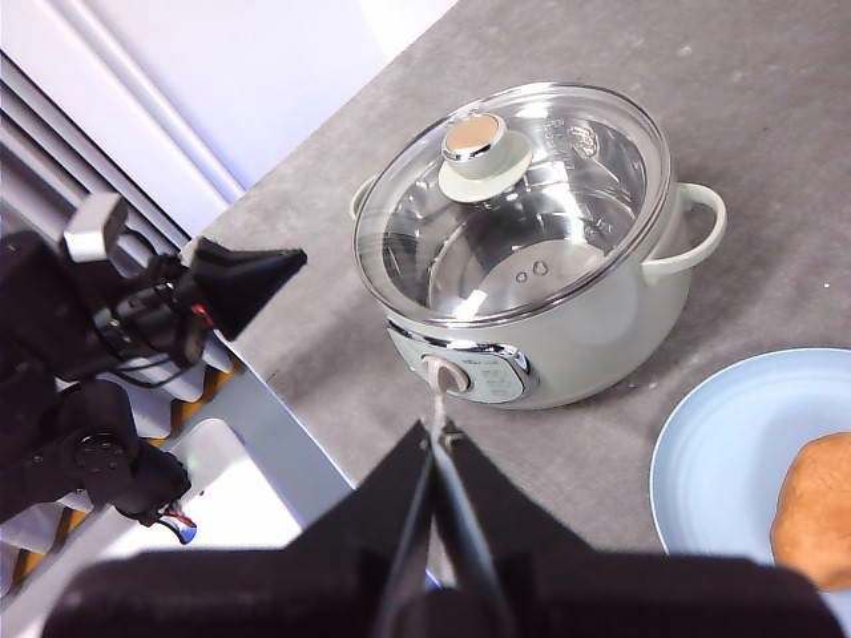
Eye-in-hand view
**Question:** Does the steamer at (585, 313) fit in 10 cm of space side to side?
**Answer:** nope

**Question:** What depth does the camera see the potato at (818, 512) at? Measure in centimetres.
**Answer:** 31.8

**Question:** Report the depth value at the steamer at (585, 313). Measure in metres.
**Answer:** 0.379

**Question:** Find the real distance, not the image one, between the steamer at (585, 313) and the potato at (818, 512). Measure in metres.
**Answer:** 0.163

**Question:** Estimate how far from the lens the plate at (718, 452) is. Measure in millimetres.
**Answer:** 405

